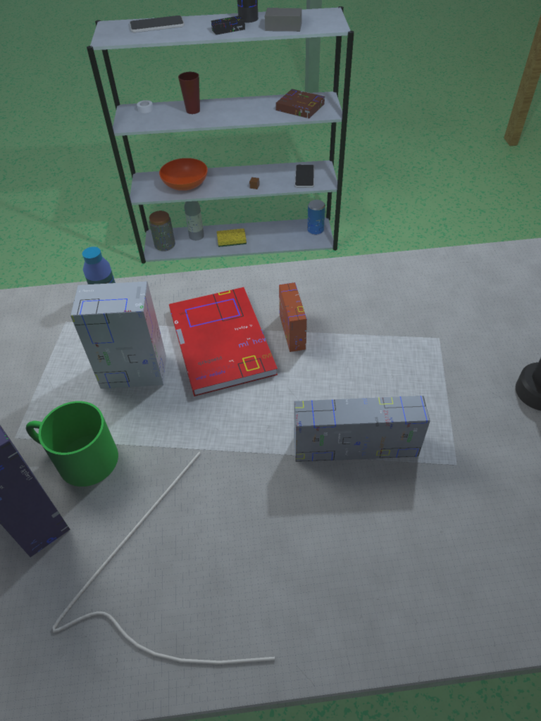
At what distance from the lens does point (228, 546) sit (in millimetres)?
729

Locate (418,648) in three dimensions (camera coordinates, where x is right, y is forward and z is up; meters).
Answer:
(0.167, 0.646, -0.323)

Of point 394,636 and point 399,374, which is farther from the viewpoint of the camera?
point 399,374

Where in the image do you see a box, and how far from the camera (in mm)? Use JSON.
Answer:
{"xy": [120, 334], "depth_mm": 807}

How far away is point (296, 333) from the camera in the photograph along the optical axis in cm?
90.5

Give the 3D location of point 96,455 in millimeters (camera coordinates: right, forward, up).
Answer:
(-228, 754, -125)

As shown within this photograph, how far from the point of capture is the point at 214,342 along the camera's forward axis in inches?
36.73

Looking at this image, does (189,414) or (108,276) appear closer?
(189,414)

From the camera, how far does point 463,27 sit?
3.594 meters

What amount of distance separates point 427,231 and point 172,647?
1.975 meters

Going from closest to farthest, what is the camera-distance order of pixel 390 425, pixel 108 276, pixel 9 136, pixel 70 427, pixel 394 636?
pixel 394 636 → pixel 390 425 → pixel 70 427 → pixel 108 276 → pixel 9 136

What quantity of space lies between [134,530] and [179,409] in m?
0.196

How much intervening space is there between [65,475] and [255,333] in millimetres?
363

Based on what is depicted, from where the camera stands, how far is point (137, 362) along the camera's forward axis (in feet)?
2.807

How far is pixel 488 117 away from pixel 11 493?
2.944 meters

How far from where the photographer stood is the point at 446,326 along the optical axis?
965 mm

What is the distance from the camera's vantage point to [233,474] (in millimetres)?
795

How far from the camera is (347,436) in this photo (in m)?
0.759

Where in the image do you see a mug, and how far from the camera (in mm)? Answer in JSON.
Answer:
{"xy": [73, 436], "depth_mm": 825}
